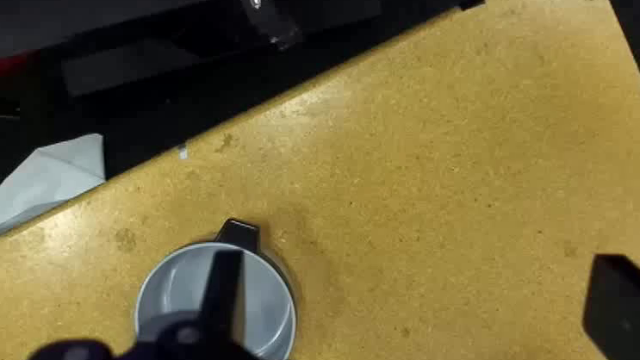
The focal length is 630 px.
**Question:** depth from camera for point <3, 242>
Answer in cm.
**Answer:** 54.3 centimeters

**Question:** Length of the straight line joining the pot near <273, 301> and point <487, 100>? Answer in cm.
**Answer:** 24.6 centimeters

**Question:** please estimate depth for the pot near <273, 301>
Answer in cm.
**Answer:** 53.2 centimeters

